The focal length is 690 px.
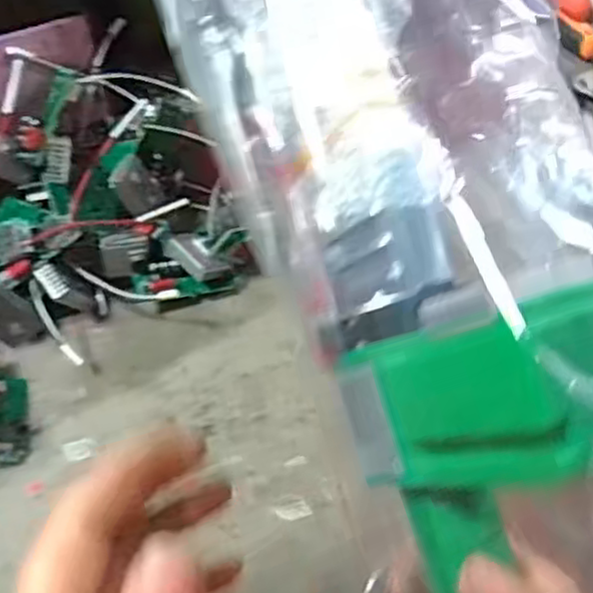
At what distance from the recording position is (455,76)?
295 mm

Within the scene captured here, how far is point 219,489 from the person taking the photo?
0.26m

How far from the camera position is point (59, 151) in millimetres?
565

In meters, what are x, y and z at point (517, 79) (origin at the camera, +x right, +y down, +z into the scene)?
(0.093, -0.090, 0.281)

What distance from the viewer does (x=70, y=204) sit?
1.890ft

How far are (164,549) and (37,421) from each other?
0.35 meters

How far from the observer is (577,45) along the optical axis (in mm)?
649

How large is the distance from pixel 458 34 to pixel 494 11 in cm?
1.8

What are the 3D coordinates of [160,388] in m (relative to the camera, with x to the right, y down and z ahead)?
(-0.093, 0.068, 0.527)

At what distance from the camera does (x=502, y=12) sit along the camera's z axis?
27.4 cm

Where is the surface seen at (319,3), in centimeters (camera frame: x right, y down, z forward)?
(1.0, -9.7, 24.0)

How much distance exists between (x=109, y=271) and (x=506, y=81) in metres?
0.38

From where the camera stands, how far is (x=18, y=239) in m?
0.56

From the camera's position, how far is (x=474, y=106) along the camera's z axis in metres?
0.29

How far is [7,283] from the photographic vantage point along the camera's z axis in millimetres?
555
